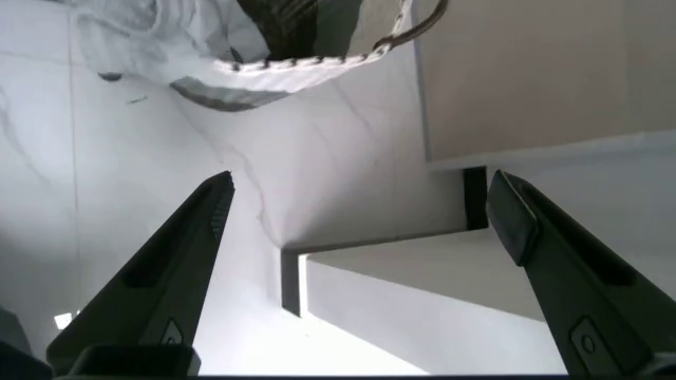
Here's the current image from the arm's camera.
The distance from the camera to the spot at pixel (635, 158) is 0.854 m.
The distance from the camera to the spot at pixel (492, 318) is 0.402 m.
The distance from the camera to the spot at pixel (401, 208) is 1.093 m.
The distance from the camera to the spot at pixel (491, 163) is 0.999 m.
